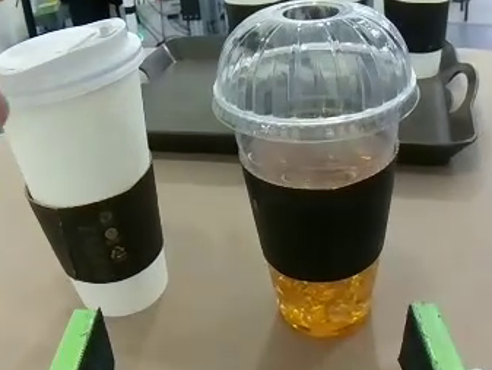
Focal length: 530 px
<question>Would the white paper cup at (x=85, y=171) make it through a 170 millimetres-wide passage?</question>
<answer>Yes.</answer>
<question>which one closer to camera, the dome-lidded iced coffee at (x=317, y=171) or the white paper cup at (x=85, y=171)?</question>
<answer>I'd say the dome-lidded iced coffee.</answer>
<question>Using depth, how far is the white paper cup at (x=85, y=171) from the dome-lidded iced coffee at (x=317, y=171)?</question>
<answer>Around 0.118 metres.</answer>
